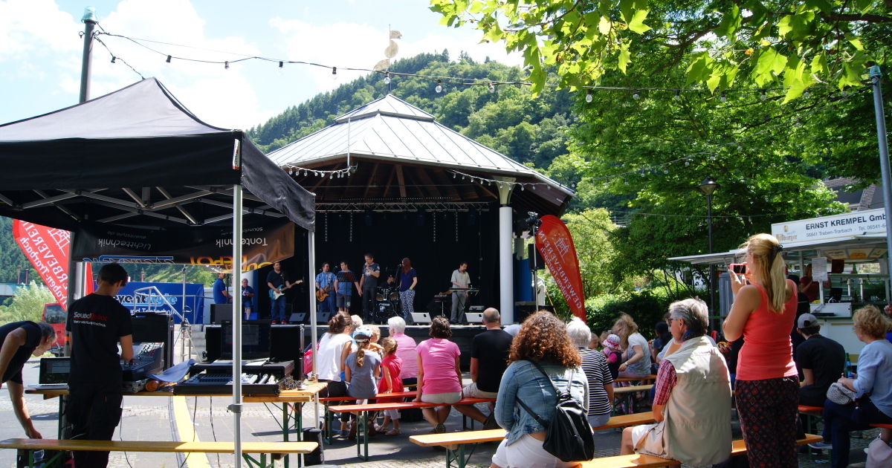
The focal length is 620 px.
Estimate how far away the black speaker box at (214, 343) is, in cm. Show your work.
Edges: (213, 325), (212, 361)
Physical size ~ 32.4 cm
Size in the image = sqrt((213 - 212)**2 + (361 - 325)**2) = 36 px
Depth = focal length * physical size / size in the image = 620 * 32.4 / 36 = 558.0 cm
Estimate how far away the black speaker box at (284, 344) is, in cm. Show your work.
Edges: (286, 324), (286, 361)
Physical size ~ 31.3 cm
Size in the image = 361 - 324 = 37 px
Depth = focal length * physical size / size in the image = 620 * 31.3 / 37 = 524.5 cm
